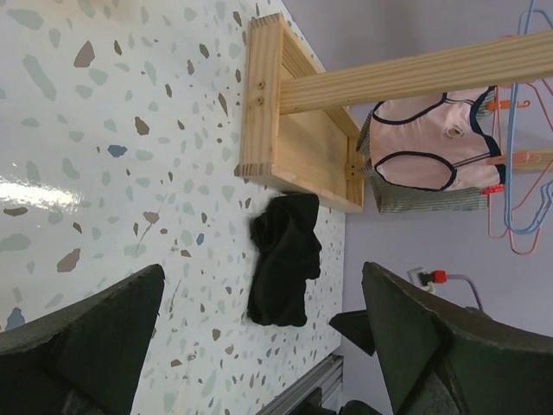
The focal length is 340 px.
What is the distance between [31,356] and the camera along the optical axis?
0.067 metres

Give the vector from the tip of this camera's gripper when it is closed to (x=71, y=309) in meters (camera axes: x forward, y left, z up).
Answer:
(-0.054, 0.051, -0.003)

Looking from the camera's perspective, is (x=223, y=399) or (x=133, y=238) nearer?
(x=133, y=238)

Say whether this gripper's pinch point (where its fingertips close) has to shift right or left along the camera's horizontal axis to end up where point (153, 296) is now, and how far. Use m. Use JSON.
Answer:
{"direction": "left", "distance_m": 0.043}

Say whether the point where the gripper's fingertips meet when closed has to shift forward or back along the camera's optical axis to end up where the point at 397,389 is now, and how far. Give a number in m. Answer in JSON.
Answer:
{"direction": "back", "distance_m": 0.042}

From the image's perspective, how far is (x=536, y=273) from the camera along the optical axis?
0.782 m

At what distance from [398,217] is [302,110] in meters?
0.573

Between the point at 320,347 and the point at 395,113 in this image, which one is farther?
the point at 320,347

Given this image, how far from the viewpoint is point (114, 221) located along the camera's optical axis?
299mm

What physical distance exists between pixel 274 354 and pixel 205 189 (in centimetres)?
33.0

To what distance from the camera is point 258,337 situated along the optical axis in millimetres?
532

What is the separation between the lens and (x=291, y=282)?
0.601m

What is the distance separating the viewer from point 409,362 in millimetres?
97

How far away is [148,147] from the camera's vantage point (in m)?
0.332

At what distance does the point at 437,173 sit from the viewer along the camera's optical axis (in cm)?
62.7

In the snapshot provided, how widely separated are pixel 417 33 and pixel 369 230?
0.508m

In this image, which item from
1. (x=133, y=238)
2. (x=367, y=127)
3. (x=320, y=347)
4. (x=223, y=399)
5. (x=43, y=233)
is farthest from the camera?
(x=320, y=347)

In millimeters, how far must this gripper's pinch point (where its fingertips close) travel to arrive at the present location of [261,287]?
370

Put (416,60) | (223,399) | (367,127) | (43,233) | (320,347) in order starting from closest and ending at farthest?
(43,233) → (416,60) → (223,399) → (367,127) → (320,347)

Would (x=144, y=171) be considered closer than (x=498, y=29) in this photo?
Yes

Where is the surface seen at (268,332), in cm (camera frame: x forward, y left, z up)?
(56.0, 2.3, -20.3)

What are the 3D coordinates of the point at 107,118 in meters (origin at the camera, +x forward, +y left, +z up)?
(0.292, 0.153, 0.081)

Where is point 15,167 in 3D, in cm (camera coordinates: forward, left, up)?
(22.9, 18.3, 3.0)

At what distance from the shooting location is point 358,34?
2.272 feet

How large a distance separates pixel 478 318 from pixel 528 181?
0.914 meters

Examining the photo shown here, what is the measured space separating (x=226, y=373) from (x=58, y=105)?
0.372m

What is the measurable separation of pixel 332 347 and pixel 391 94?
0.681 meters
